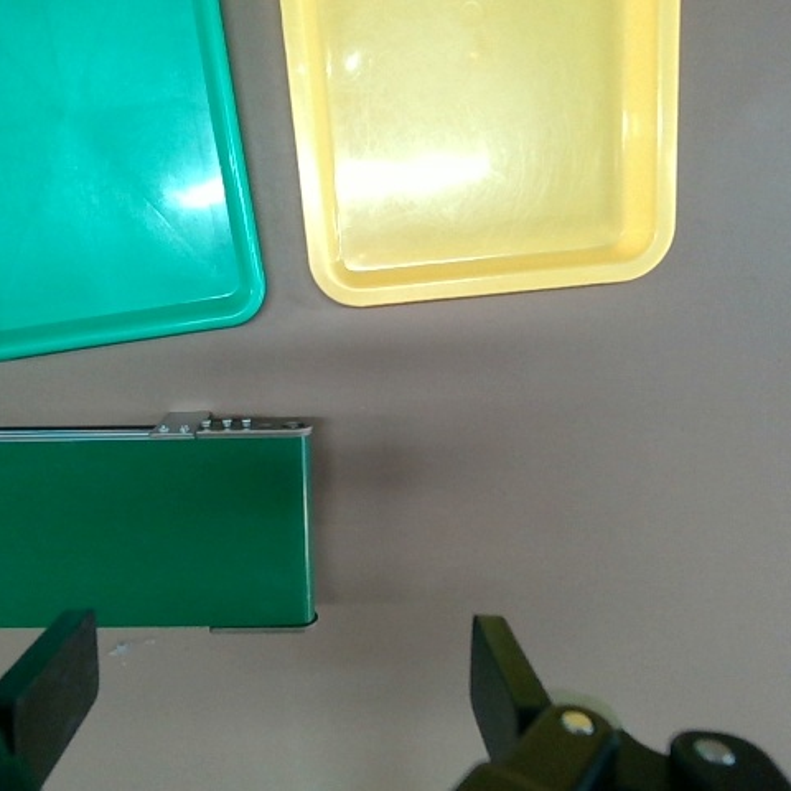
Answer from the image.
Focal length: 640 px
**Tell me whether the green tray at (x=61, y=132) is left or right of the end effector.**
I'd say left.

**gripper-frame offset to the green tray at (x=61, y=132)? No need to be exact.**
Shift 19 centimeters left, 22 centimeters up and 34 centimeters forward.

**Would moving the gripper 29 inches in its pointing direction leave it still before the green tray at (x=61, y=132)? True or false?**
false

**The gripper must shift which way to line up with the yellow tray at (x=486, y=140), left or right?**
Hmm, right.

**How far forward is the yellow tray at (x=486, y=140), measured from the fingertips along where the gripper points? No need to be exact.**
Still 33 centimeters.

